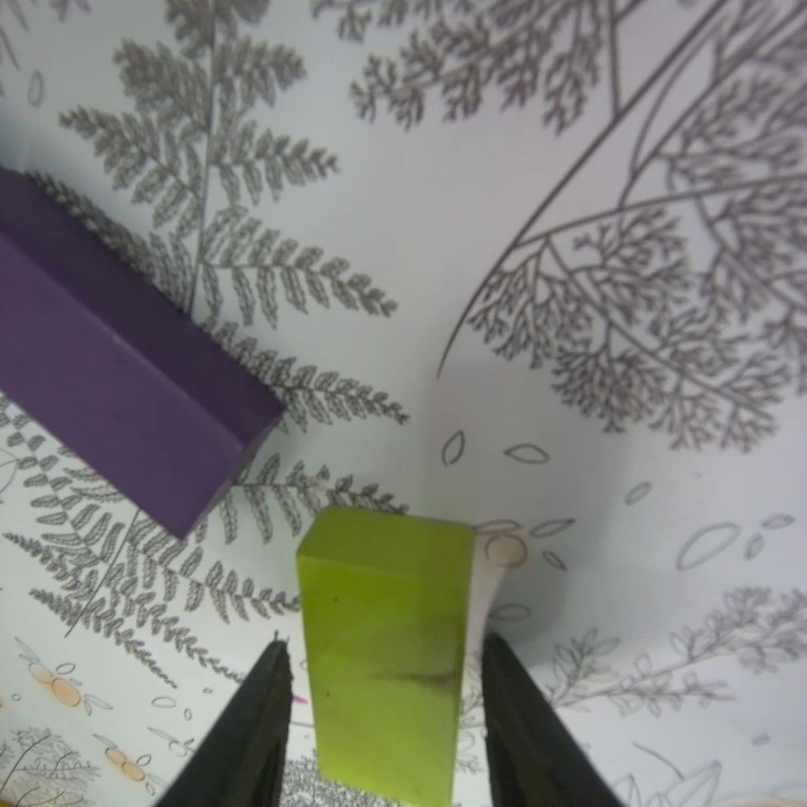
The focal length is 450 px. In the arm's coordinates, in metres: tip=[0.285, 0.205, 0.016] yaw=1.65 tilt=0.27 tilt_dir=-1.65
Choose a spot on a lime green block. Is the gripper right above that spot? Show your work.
Lime green block: pixel (385, 569)
Where the gripper would land: (382, 664)
Error right in the image ≈ 0.002 m
Error up in the image ≈ 0.029 m
Image right, in the arm's axes = (cos(yaw), sin(yaw)) = (cos(1.65), sin(1.65)) = (-0.079, 0.997)
Image up, in the arm's axes = (-sin(yaw), cos(yaw)) = (-0.997, -0.079)
Move = error right × image right + error up × image up = 0.002 × (-0.079, 0.997) + 0.029 × (-0.997, -0.079) = (-0.029, 0.000) m
Target = tip + move = (0.285, 0.205) + (-0.029, 0.000) = (0.256, 0.205) m
Length of the move = √((-0.029)² + 0.000²) = 0.029 m
Lined up (within 0.02 m)? 0.029 ≥ 0.02, so no
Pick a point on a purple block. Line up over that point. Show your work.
Purple block: pixel (26, 295)
Where the gripper would land: (382, 664)
Error right in the image ≈ -0.055 m
Error up in the image ≈ 0.071 m
Image right, in the arm's axes = (cos(yaw), sin(yaw)) = (cos(1.65), sin(1.65)) = (-0.079, 0.997)
Image up, in the arm's axes = (-sin(yaw), cos(yaw)) = (-0.997, -0.079)
Move = error right × image right + error up × image up = -0.055 × (-0.079, 0.997) + 0.071 × (-0.997, -0.079) = (-0.066, -0.060) m
Target = tip + move = (0.285, 0.205) + (-0.066, -0.060) = (0.219, 0.145) m
Length of the move = √((-0.066)² + (-0.060)²) = 0.089 m
Lined up before the move (within 0.02 m)? 0.089 ≥ 0.02, so no
